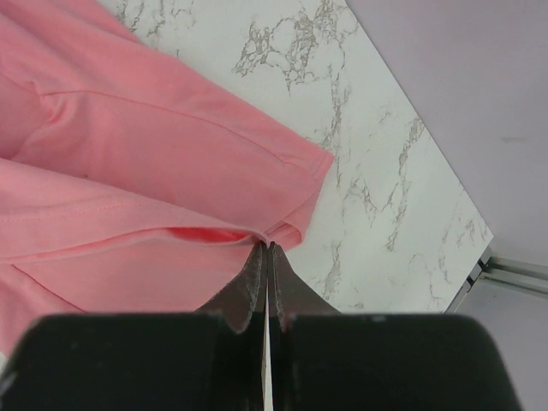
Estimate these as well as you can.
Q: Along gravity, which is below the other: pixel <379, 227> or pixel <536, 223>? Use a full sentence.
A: The one that's lower is pixel <379, 227>.
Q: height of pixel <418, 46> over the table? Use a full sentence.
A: Measured up from the table, pixel <418, 46> is at 4.3 cm.
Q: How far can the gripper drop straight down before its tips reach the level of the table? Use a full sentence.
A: The tool tip's height over the table is 14.1 cm.
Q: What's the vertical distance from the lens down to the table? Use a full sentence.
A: The camera is 27.6 cm above the table.
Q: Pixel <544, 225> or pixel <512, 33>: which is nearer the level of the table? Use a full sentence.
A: The one that's lower is pixel <544, 225>.
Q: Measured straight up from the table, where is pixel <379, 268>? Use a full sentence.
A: Pixel <379, 268> is 0.0 cm above the table.
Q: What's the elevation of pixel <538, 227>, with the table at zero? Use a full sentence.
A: Pixel <538, 227> is 6.0 cm above the table.
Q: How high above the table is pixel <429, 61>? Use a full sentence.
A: Measured up from the table, pixel <429, 61> is at 4.5 cm.
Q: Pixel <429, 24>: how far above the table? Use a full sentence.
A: Measured up from the table, pixel <429, 24> is at 6.2 cm.
